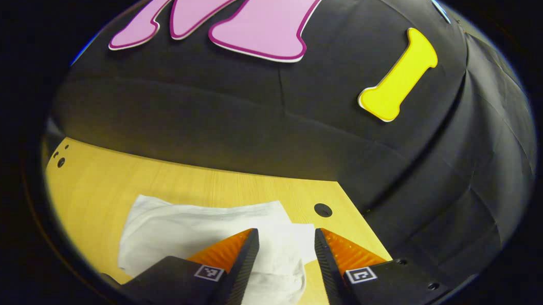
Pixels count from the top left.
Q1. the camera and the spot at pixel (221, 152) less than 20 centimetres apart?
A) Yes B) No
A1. B

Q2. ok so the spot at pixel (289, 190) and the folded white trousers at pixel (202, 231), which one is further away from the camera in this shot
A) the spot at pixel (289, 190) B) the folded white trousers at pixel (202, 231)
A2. A

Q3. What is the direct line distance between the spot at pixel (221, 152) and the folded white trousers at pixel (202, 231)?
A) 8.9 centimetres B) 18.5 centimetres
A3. B

